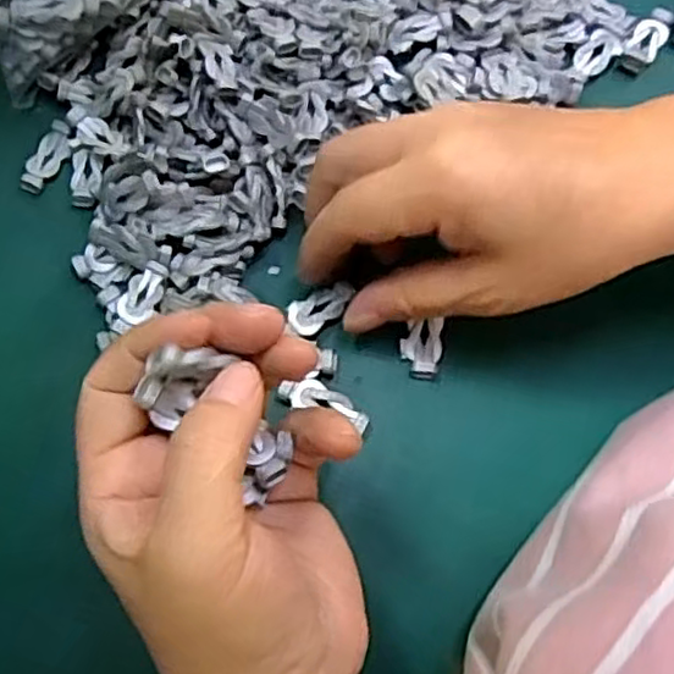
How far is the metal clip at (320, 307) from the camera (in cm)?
31.2
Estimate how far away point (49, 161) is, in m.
0.336
